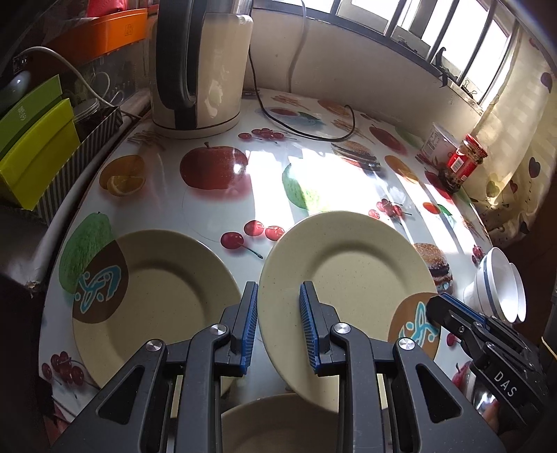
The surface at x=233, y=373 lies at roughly 6.6 centimeters from the camera.
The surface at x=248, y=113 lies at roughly 32.2 centimeters from the camera.
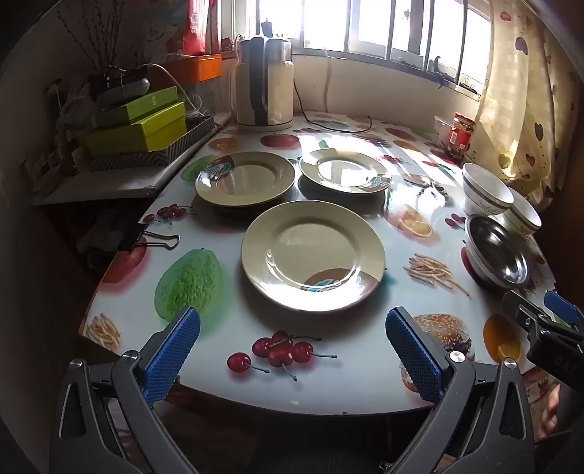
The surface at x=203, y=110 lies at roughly 54.2 centimeters from the camera.
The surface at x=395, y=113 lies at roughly 60.4 centimeters from the camera.
